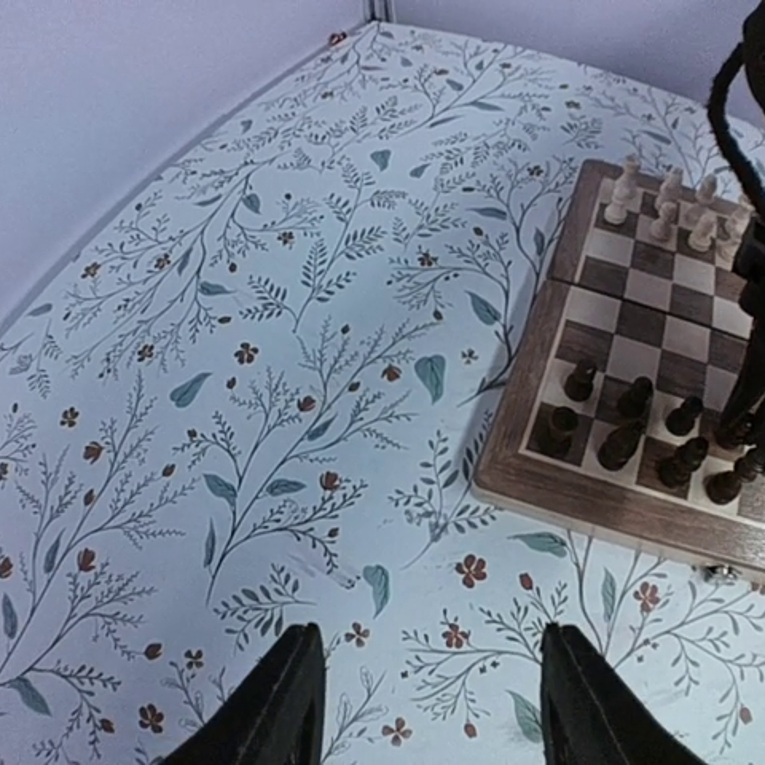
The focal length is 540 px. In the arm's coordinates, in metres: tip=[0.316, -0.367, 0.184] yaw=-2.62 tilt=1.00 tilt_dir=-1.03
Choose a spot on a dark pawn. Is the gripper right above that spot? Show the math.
Dark pawn: pixel (681, 421)
Spot straight below the gripper: (443, 667)
Error right in the image ≈ 0.129 m
Error up in the image ≈ 0.116 m
Image right, in the arm's axes = (cos(yaw), sin(yaw)) = (cos(-2.62), sin(-2.62)) = (-0.867, -0.498)
Image up, in the arm's axes = (-sin(yaw), cos(yaw)) = (0.498, -0.867)
Move = error right · image right + error up · image up = 0.129 · (-0.867, -0.498) + 0.116 · (0.498, -0.867) = (-0.054, -0.165) m
Target = tip + move = (0.316, -0.367) + (-0.054, -0.165) = (0.262, -0.532) m
Length of the move = √((-0.054)² + (-0.165)²) = 0.174 m
Lined up (within 0.02 m)? 0.174 ≥ 0.02, so no
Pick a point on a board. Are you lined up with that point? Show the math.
Board: pixel (628, 322)
Spot straight below the gripper: (443, 667)
Error right in the image ≈ 0.116 m
Error up in the image ≈ 0.189 m
Image right, in the arm's axes = (cos(yaw), sin(yaw)) = (cos(-2.62), sin(-2.62)) = (-0.867, -0.498)
Image up, in the arm's axes = (-sin(yaw), cos(yaw)) = (0.498, -0.867)
Move = error right · image right + error up · image up = 0.116 · (-0.867, -0.498) + 0.189 · (0.498, -0.867) = (-0.006, -0.222) m
Target = tip + move = (0.316, -0.367) + (-0.006, -0.222) = (0.310, -0.589) m
Length of the move = √((-0.006)² + (-0.222)²) = 0.222 m
Lined up (within 0.02 m)? 0.222 ≥ 0.02, so no
